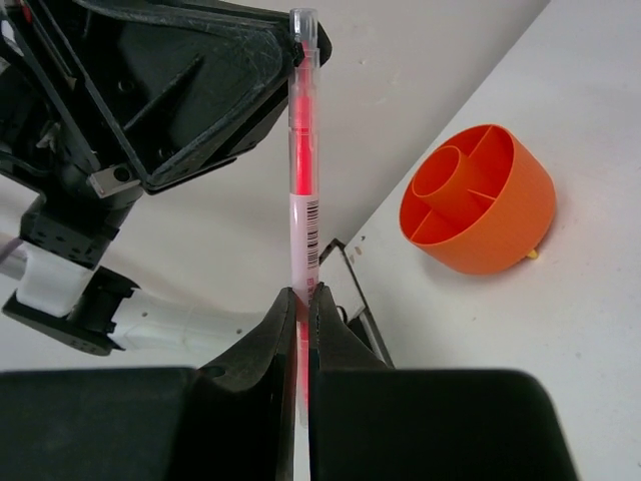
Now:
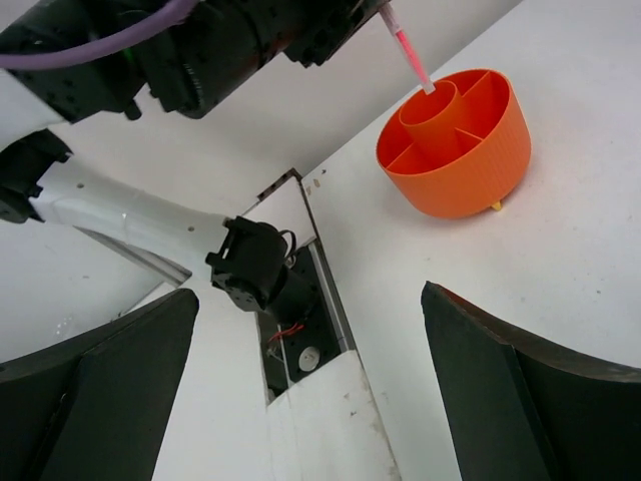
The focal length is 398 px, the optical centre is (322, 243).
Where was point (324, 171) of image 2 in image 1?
[363, 238]
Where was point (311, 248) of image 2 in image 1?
[362, 318]
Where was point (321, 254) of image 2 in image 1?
[371, 322]
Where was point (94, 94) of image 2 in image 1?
moved
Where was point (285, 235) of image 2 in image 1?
[337, 310]
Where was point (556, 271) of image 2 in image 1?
[608, 319]
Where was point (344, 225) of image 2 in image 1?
[389, 292]
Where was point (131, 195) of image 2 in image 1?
[185, 308]
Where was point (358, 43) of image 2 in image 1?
[370, 114]
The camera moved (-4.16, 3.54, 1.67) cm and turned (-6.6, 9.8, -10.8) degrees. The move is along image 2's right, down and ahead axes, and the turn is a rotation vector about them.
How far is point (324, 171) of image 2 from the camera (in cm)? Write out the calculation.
Match in image 1: (363, 238)
Lens distortion: small
With the camera's turn undone = (363, 238) rotated by (6.6, -9.8, 10.8) degrees = (300, 194)
Disparity in x = 300 - 324 = -24 px
Pixels from centre = 300 - 322 = -22 px
Depth = (focal length · move right - pixels from centre · move ahead) / disparity = (398 · (-4.16) - (-22) · 1.67) / (-24) = (-1655.68 - (-36.74)) / (-24) = -1618.94 / (-24) = 67.5 cm
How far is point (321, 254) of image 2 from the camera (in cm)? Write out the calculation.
Match in image 1: (371, 322)
Lens distortion: small
With the camera's turn undone = (371, 322) rotated by (6.6, -9.8, 10.8) degrees = (292, 276)
Disparity in x = 292 - 321 = -29 px
Pixels from centre = 292 - 322 = -30 px
Depth = (focal length · move right - pixels from centre · move ahead) / disparity = (398 · (-4.16) - (-30) · 1.67) / (-29) = (-1655.68 - (-50.1)) / (-29) = -1605.58 / (-29) = 55.4 cm
